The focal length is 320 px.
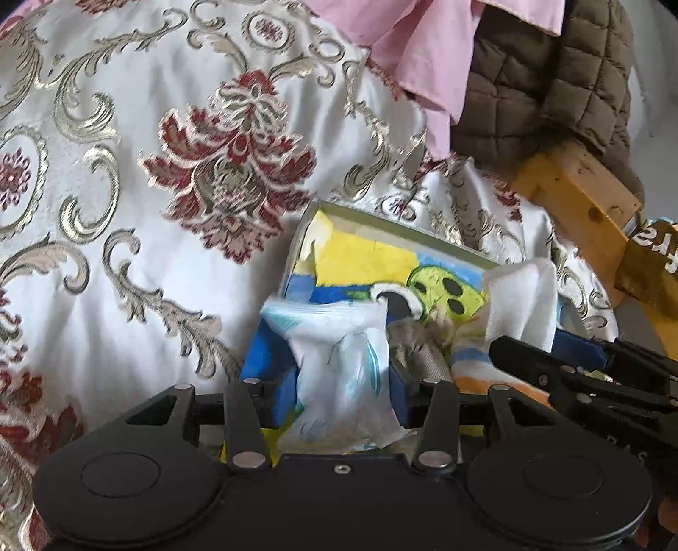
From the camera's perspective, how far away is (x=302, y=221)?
266 mm

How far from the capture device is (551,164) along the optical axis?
471 millimetres

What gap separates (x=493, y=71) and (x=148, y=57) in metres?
0.587

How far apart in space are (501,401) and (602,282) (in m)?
0.490

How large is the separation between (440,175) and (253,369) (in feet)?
1.184

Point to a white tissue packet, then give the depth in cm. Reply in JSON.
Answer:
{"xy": [343, 373], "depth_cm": 13.3}

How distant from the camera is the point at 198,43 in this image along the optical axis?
20.7 centimetres

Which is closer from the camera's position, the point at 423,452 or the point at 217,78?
the point at 423,452

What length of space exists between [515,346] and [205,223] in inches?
9.65

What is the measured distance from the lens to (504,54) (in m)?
0.427

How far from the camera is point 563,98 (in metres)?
0.365

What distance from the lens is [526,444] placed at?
5.9 centimetres

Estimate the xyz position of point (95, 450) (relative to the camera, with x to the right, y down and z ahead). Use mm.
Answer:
(-58, 37, 50)

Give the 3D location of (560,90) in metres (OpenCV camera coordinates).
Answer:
(0.377, -0.349, 0.367)

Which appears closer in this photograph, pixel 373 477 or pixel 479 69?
pixel 373 477

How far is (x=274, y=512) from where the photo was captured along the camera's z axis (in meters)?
0.046

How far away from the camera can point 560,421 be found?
6.6cm
